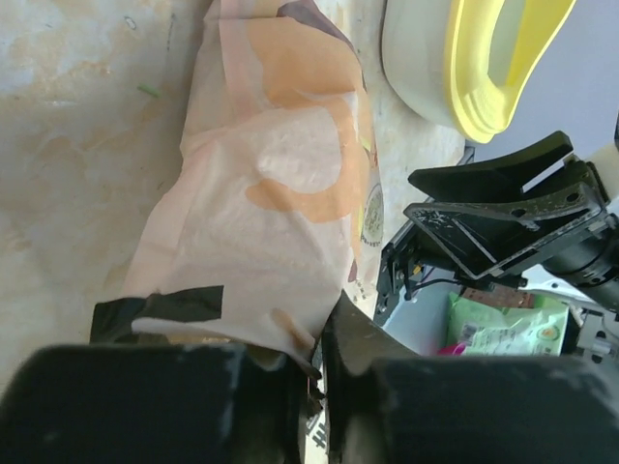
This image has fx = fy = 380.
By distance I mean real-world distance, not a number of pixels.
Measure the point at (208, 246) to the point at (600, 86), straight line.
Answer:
approx 75.4 centimeters
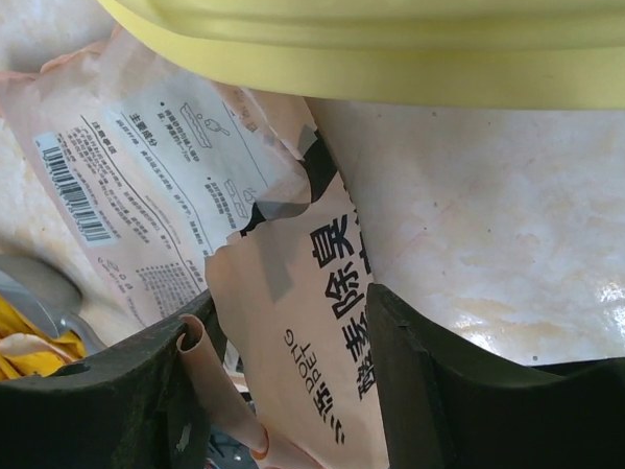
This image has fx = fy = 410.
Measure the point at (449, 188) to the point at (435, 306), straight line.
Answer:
approx 7.2 centimeters
